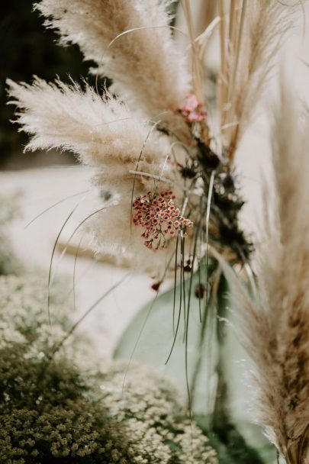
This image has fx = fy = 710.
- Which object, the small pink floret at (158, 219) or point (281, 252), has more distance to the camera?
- The small pink floret at (158, 219) is further.
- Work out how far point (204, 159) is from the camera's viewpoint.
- Roughly 111 cm from the viewpoint.
